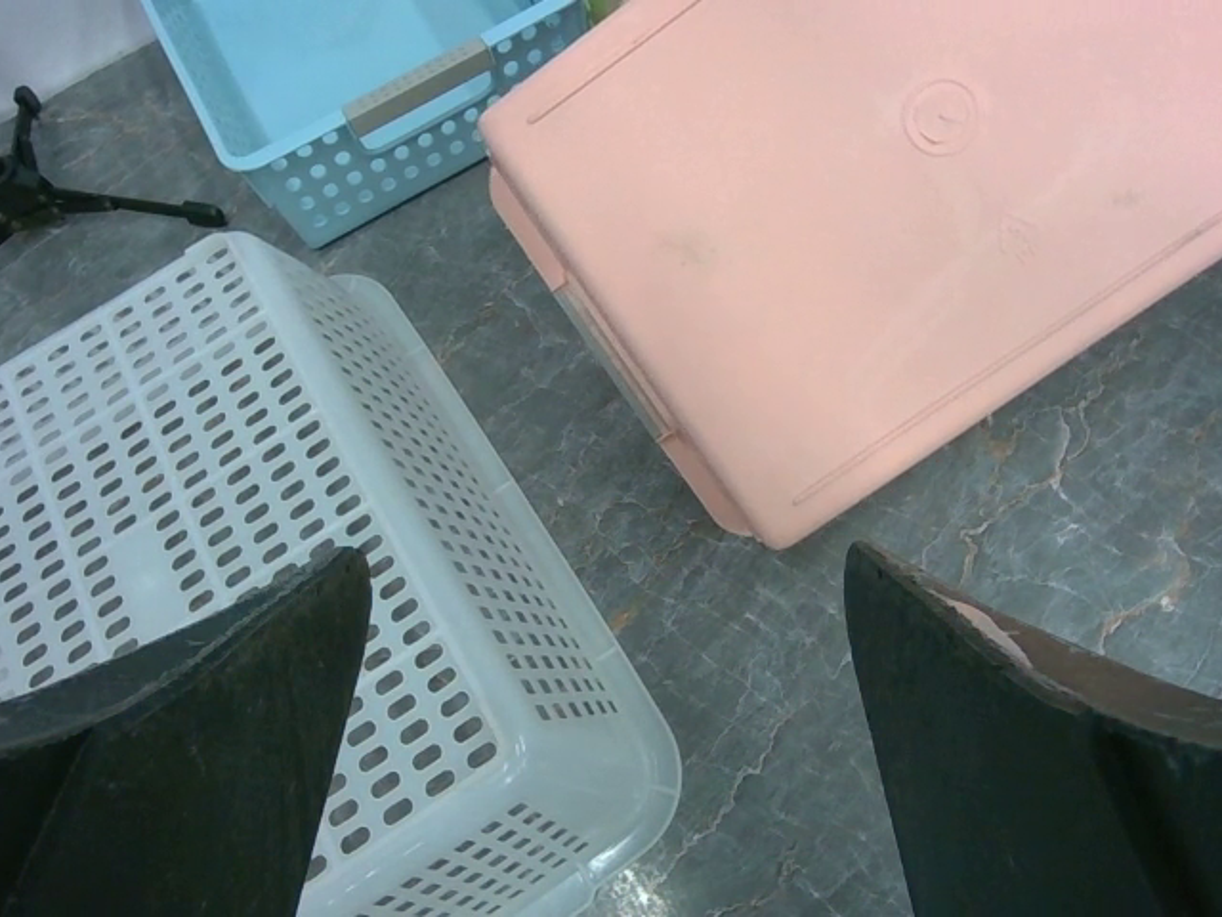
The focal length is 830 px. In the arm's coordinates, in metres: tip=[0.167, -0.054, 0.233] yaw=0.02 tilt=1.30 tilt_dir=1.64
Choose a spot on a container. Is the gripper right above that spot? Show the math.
Container: pixel (850, 201)
Where the gripper would land: (700, 712)
Gap right in the picture ≈ 0.068 m
Gap up in the picture ≈ 0.145 m
Picture right, in the arm's axes = (cos(yaw), sin(yaw)) = (cos(0.02), sin(0.02)) = (1.000, 0.020)
Picture up, in the arm's axes = (-sin(yaw), cos(yaw)) = (-0.020, 1.000)
Move = gap right * picture right + gap up * picture up = 0.068 * (1.000, 0.020) + 0.145 * (-0.020, 1.000) = (0.065, 0.146) m
New position = tip + move = (0.167, -0.054) + (0.065, 0.146) = (0.232, 0.092) m
Distance to move = sqrt(0.065^2 + 0.146^2) = 0.160 m
Lined up (within 0.02 m)? 0.160 >= 0.02, so no
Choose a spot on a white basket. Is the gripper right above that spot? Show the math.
White basket: pixel (231, 428)
Where the gripper would land: (700, 712)
Gap right in the picture ≈ -0.171 m
Gap up in the picture ≈ 0.099 m
Picture right, in the arm's axes = (cos(yaw), sin(yaw)) = (cos(0.02), sin(0.02)) = (1.000, 0.020)
Picture up, in the arm's axes = (-sin(yaw), cos(yaw)) = (-0.020, 1.000)
Move = gap right * picture right + gap up * picture up = -0.171 * (1.000, 0.020) + 0.099 * (-0.020, 1.000) = (-0.173, 0.096) m
New position = tip + move = (0.167, -0.054) + (-0.173, 0.096) = (-0.006, 0.042) m
Distance to move = sqrt((-0.173)^2 + 0.096^2) = 0.198 m
Lined up (within 0.02 m)? 0.198 >= 0.02, so no
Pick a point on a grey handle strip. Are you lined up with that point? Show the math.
Grey handle strip: pixel (455, 65)
Where the gripper would land: (700, 712)
Gap right in the picture ≈ -0.102 m
Gap up in the picture ≈ 0.305 m
Picture right, in the arm's axes = (cos(yaw), sin(yaw)) = (cos(0.02), sin(0.02)) = (1.000, 0.020)
Picture up, in the arm's axes = (-sin(yaw), cos(yaw)) = (-0.020, 1.000)
Move = gap right * picture right + gap up * picture up = -0.102 * (1.000, 0.020) + 0.305 * (-0.020, 1.000) = (-0.108, 0.303) m
New position = tip + move = (0.167, -0.054) + (-0.108, 0.303) = (0.059, 0.249) m
Distance to move = sqrt((-0.108)^2 + 0.303^2) = 0.322 m
Lined up (within 0.02 m)? 0.322 >= 0.02, so no
